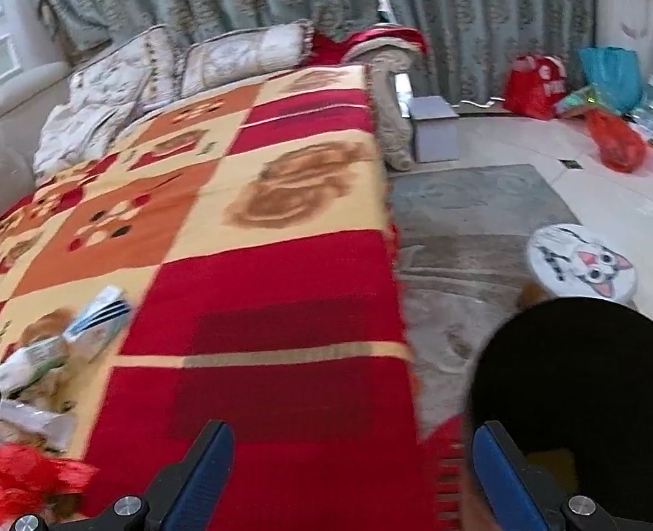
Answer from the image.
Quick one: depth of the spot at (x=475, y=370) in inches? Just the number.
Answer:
9.2
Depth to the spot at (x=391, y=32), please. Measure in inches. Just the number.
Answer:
45.2
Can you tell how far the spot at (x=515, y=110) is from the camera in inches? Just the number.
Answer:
69.4
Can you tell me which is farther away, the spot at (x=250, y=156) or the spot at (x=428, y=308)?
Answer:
spot at (x=428, y=308)
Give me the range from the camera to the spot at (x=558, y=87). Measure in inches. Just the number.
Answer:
63.6
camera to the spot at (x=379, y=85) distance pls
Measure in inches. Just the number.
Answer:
47.2
